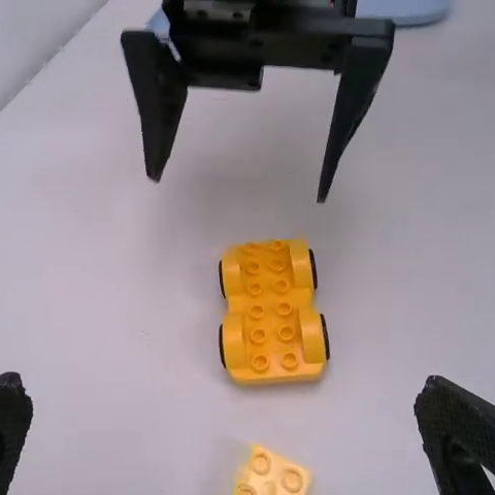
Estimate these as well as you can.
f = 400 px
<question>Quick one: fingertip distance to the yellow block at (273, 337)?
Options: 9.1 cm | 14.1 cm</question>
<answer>14.1 cm</answer>
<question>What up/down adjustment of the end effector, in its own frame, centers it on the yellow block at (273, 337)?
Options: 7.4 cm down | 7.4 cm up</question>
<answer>7.4 cm down</answer>
